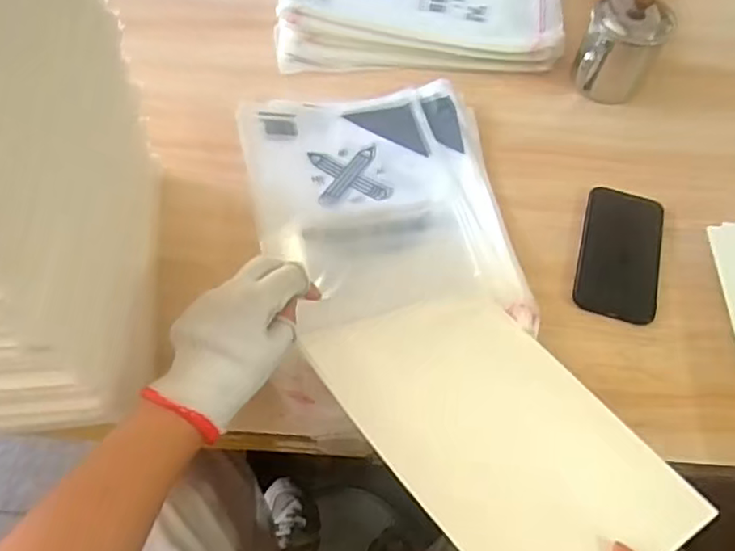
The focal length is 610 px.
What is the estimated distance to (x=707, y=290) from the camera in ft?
1.87

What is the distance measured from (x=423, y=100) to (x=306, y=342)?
32.4 centimetres

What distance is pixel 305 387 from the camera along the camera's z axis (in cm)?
51.5

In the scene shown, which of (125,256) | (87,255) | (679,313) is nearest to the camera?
(87,255)

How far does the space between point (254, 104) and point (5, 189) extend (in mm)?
403

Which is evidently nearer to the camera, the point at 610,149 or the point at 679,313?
the point at 679,313

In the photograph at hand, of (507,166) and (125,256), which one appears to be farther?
(507,166)

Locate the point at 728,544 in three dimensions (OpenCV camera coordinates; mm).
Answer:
(501, 372, 843)

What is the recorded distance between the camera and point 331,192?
2.029ft

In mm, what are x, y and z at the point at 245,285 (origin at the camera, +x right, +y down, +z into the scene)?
(-87, 7, 438)

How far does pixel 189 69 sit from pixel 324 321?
1.148 ft

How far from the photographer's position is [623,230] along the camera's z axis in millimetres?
605

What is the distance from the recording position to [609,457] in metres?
0.44

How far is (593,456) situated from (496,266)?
192mm

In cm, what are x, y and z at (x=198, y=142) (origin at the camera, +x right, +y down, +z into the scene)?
(-17.7, -14.0, 64.7)

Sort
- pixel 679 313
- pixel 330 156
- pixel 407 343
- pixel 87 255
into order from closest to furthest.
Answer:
pixel 87 255 → pixel 407 343 → pixel 679 313 → pixel 330 156

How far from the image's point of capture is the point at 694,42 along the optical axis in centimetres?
76.3

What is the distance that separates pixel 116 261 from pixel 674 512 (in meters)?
0.42

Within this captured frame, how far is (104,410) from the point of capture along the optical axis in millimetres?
438

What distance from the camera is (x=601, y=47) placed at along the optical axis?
2.158ft

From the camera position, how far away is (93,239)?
385 mm

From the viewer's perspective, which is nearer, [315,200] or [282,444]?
[282,444]

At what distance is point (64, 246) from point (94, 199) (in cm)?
5.2
